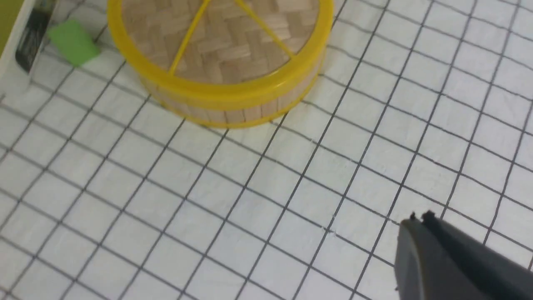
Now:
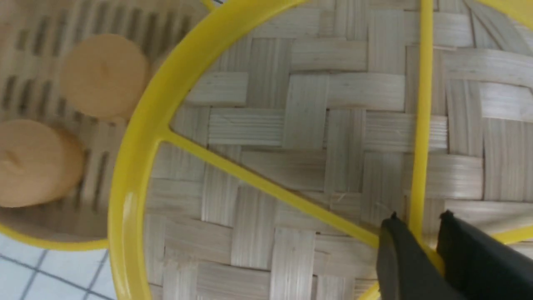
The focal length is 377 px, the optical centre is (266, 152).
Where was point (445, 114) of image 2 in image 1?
out of view
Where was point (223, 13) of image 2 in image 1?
out of view
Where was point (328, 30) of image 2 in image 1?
out of view
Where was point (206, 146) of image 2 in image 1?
out of view
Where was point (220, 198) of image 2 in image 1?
out of view
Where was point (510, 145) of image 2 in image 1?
out of view
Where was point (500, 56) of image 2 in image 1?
out of view
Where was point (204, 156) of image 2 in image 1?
out of view
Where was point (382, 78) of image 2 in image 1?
out of view
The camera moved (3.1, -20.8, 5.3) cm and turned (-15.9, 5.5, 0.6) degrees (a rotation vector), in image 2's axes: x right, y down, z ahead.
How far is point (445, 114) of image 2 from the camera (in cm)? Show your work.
Same point in image 1: out of view, so can't triangulate
Depth by eye ≈ 15.3 cm
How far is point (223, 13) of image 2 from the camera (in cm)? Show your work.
Same point in image 1: out of view, so can't triangulate
Depth by eye ≈ 16.7 cm
